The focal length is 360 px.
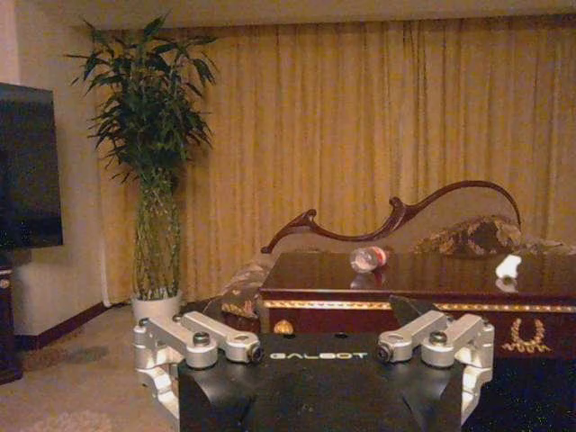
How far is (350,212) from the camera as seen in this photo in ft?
9.604

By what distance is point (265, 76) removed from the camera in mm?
2857

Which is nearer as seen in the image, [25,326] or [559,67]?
[25,326]

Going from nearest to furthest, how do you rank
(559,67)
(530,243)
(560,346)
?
(560,346) → (530,243) → (559,67)

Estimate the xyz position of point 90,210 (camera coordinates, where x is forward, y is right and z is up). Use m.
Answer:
(2.883, -1.631, 0.088)

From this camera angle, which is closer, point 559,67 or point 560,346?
point 560,346

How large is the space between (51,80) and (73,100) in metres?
0.226

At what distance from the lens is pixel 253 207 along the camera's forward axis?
9.727 feet

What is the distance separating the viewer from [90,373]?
2.020m

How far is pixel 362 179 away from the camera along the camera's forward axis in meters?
2.889

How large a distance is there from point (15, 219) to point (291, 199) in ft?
6.020

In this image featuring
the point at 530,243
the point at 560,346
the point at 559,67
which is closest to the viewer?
the point at 560,346

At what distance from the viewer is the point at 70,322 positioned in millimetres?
2614

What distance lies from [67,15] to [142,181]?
138.7 centimetres

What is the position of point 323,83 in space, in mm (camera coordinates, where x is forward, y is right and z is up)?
(2837, 273, 1106)

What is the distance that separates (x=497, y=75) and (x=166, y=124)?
8.288ft

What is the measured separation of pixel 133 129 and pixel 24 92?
0.623 m

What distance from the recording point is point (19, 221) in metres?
1.981

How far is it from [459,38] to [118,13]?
2578mm

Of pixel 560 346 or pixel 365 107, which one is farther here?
pixel 365 107

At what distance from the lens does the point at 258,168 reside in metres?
2.925

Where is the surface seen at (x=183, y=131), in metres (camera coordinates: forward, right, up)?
(2.250, -0.677, 0.567)

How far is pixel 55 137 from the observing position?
7.038 ft
